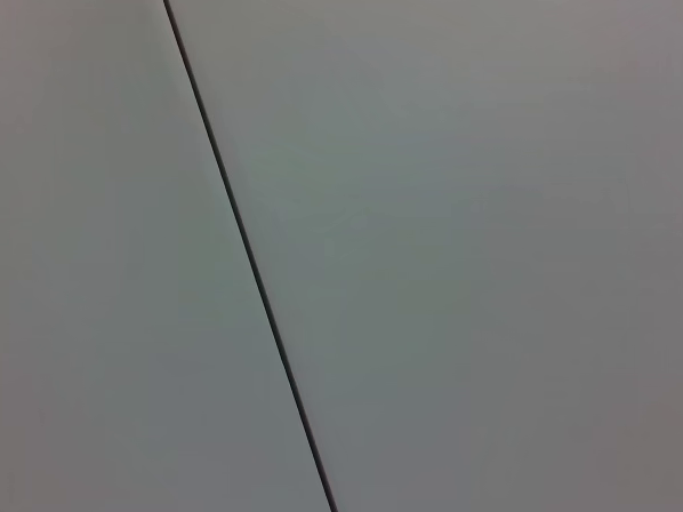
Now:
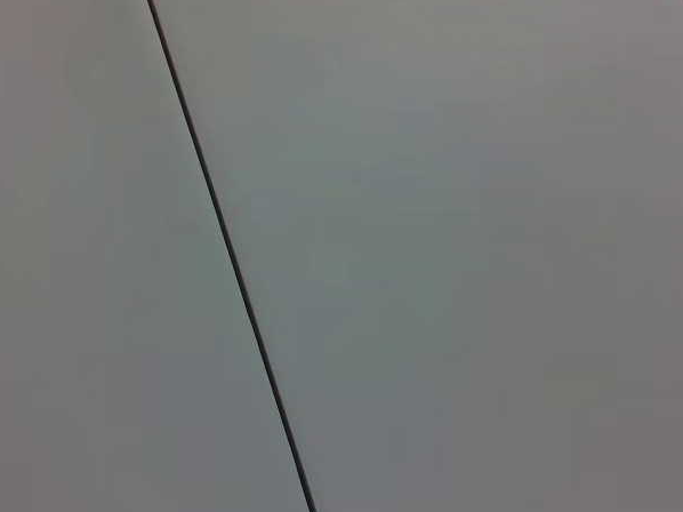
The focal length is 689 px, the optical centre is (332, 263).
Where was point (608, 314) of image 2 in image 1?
[660, 357]
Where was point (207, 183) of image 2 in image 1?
[239, 224]
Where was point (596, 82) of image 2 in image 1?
[636, 115]
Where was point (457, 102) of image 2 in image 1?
[493, 137]
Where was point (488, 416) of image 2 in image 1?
[538, 468]
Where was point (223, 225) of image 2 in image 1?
[256, 268]
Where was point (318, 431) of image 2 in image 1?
[359, 485]
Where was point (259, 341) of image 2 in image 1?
[296, 388]
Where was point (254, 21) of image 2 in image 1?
[285, 59]
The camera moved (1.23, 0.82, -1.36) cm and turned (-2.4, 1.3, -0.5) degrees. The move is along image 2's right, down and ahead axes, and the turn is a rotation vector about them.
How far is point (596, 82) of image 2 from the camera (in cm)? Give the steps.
Match in image 1: (636, 115)
Lens distortion: small
Corrected for the turn = (636, 115) rotated by (2.4, -1.3, 0.5) degrees = (622, 89)
Disparity in x = 622 - 596 = 26 px
Pixels from centre = 622 - 332 = 290 px
Depth = (focal length * move right - pixels from centre * move ahead) / disparity = (689 * 1.23 - 290 * (-1.36)) / 26 = (847.47 - (-394.4)) / 26 = 1241.87 / 26 = 47.8 cm
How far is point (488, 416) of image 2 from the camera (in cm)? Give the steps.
Match in image 1: (538, 468)
Lens distortion: small
Corrected for the turn = (538, 468) rotated by (2.4, -1.3, 0.5) degrees = (517, 437)
Disparity in x = 517 - 488 = 29 px
Pixels from centre = 517 - 332 = 185 px
Depth = (focal length * move right - pixels from centre * move ahead) / disparity = (689 * 1.23 - 185 * (-1.36)) / 29 = (847.47 - (-251.6)) / 29 = 1099.07 / 29 = 37.9 cm
